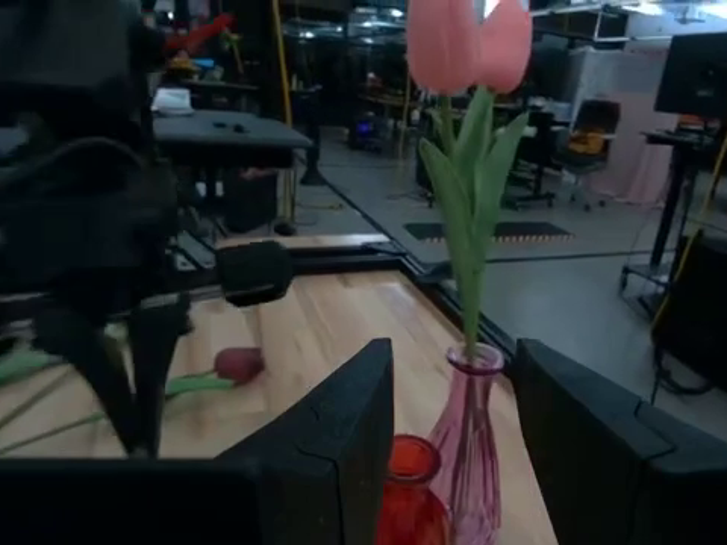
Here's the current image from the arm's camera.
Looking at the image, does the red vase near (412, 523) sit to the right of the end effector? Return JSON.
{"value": false}

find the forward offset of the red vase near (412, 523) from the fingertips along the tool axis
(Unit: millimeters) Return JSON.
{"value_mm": 93}

